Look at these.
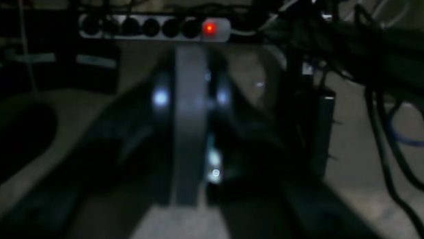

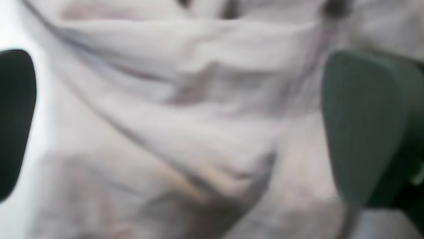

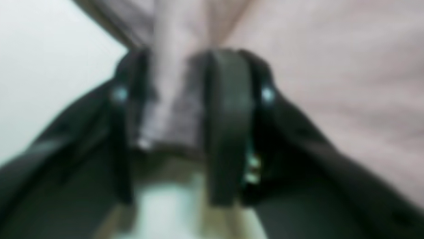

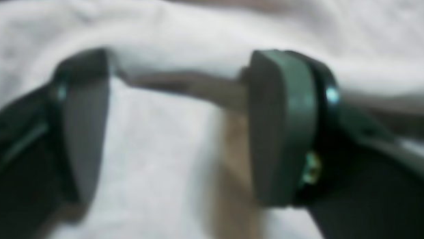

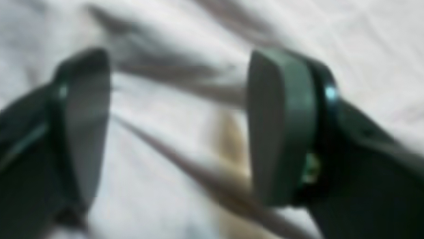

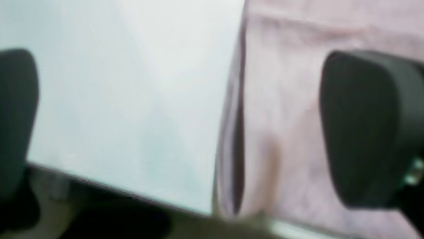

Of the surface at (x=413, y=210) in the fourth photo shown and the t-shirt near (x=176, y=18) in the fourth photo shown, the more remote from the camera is the t-shirt near (x=176, y=18) in the fourth photo shown.
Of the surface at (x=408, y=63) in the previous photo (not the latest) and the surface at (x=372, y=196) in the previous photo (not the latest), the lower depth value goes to the surface at (x=372, y=196) in the previous photo (not the latest).
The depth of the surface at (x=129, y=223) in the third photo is 119 mm.
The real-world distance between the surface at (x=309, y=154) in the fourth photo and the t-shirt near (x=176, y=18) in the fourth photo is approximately 62 mm.
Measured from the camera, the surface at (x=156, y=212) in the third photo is 121 mm away.
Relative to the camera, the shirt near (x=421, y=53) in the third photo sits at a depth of 145 mm.
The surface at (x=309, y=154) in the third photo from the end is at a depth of 90 mm.
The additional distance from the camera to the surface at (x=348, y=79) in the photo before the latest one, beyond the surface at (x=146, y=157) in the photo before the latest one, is 49 mm.
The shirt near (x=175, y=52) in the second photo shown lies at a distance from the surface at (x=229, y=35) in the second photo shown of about 31 mm.
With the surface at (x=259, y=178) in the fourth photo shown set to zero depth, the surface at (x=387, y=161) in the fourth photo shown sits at -29 mm.
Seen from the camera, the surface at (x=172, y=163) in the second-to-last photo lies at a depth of 126 mm.
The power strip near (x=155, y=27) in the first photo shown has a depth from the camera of 745 mm.
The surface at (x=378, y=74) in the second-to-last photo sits 181 mm from the camera.
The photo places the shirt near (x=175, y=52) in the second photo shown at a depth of 201 mm.
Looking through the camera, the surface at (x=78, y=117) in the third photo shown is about 85 mm away.
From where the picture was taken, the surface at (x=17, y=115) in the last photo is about 85 mm away.
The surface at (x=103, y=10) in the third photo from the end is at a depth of 118 mm.
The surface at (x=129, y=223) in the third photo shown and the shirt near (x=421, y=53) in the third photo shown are 123 mm apart.
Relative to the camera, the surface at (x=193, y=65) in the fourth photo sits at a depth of 113 mm.
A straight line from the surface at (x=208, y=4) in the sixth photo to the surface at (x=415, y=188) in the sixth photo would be 154 mm long.
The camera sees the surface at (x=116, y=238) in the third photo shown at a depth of 118 mm.
